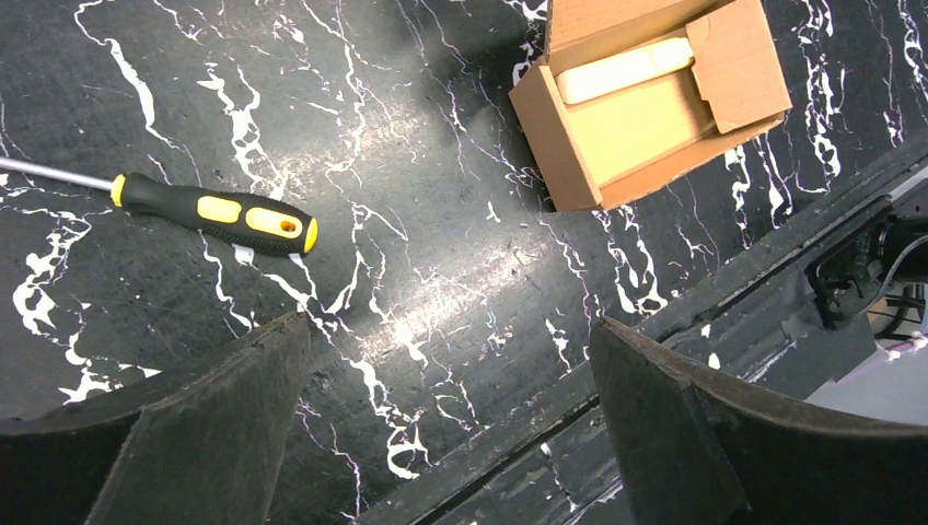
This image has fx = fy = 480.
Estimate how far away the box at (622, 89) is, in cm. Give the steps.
Actual size ≈ 19.1 cm
Endpoints: (521, 124), (771, 40)
Apparent size = sqrt((771 - 521)^2 + (124 - 40)^2) = 264 px
Distance = focal length * actual size / apparent size = 480 * 19.1 / 264 = 34.7 cm
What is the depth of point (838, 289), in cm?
42.9
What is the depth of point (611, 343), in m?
0.130
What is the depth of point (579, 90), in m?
0.329
